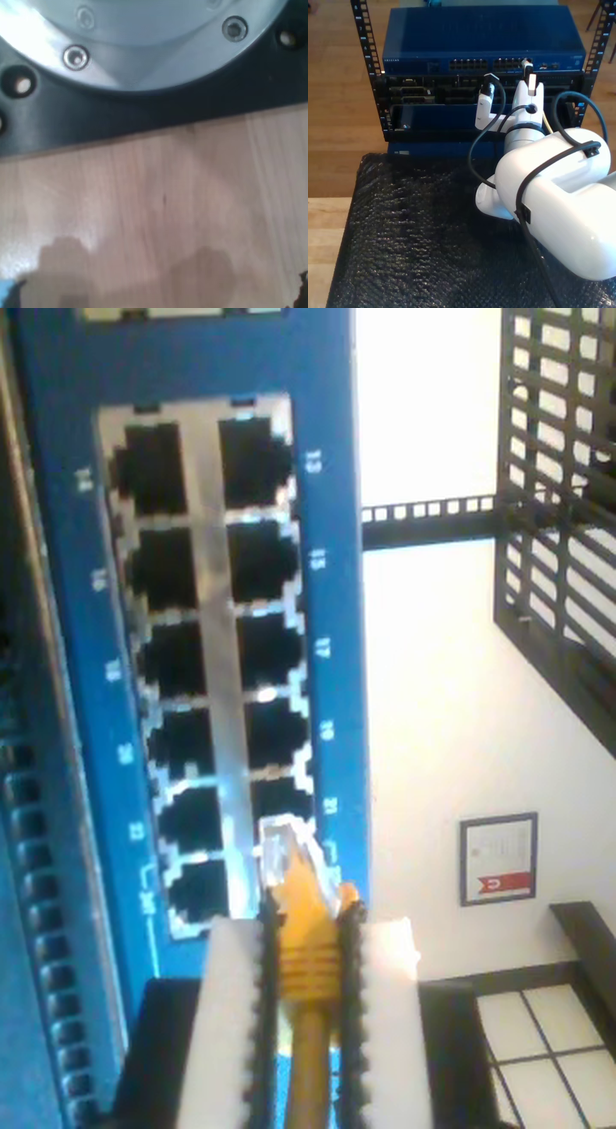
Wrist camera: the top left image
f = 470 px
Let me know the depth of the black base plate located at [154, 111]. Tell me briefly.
It's 6.2 inches away.

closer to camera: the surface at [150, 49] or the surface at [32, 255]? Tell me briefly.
The surface at [150, 49] is closest.

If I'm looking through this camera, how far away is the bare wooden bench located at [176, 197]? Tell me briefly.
Around 6.8 inches.

